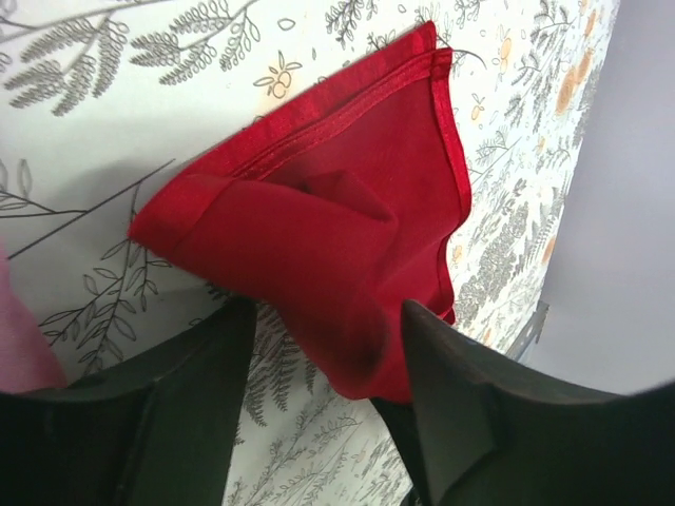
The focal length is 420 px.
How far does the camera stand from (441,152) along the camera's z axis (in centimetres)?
20.3

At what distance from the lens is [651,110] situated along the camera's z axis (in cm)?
44.1

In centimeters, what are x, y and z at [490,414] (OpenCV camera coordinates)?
(2.6, 2.5, 6.5)

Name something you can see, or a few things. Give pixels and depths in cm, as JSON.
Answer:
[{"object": "napkin", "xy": [317, 201], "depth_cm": 12.0}]

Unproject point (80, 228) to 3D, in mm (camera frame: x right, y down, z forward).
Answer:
(-61, -7, 100)

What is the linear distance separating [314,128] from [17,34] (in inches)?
3.29

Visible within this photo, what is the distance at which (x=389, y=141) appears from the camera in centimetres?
17.5

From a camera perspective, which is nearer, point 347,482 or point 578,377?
point 347,482

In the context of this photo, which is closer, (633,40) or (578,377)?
(633,40)

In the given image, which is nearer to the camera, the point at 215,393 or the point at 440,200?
the point at 215,393

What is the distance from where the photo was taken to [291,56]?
0.13 m

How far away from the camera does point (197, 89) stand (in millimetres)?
110

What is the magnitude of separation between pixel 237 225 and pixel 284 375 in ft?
0.32

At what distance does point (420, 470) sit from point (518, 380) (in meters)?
0.11

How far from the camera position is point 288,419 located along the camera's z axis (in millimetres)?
202

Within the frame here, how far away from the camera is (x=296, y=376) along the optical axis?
195mm

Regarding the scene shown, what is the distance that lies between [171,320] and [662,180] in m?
0.56

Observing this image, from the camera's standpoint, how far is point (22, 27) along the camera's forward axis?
3.13 inches
